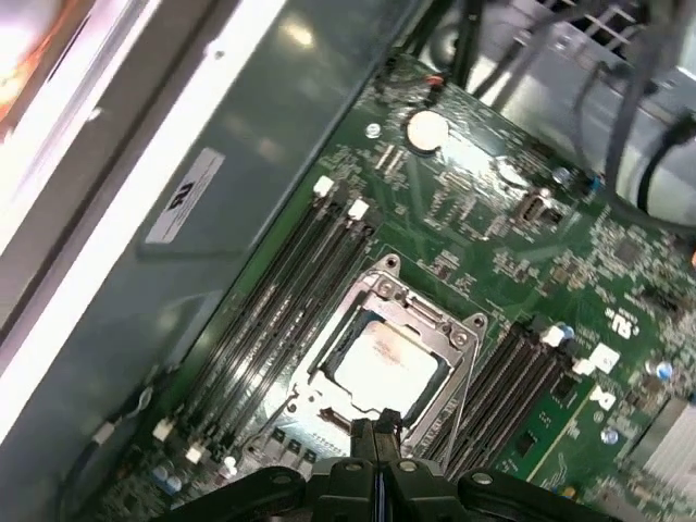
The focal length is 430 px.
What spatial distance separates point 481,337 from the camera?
228 mm

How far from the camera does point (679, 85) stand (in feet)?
0.491

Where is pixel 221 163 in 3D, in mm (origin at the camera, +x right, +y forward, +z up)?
(-37, 126, 30)

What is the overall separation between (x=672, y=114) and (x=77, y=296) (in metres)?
0.291

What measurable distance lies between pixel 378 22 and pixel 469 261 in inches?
4.84

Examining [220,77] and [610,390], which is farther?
[610,390]

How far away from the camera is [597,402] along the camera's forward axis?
229 mm

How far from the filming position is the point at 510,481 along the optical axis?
0.341 ft

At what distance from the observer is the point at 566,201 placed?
0.743 ft

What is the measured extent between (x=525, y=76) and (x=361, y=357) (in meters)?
0.179

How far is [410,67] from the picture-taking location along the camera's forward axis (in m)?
0.225

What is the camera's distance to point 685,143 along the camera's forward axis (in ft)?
0.752

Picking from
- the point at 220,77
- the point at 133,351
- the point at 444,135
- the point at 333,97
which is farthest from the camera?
the point at 444,135

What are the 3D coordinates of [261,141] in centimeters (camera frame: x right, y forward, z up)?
(-2.9, 14.6, 4.2)

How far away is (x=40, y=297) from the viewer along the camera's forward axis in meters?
0.079

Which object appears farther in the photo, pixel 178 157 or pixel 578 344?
pixel 578 344

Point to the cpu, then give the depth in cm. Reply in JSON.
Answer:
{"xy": [383, 360], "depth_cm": 22.3}

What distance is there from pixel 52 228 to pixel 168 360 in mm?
163
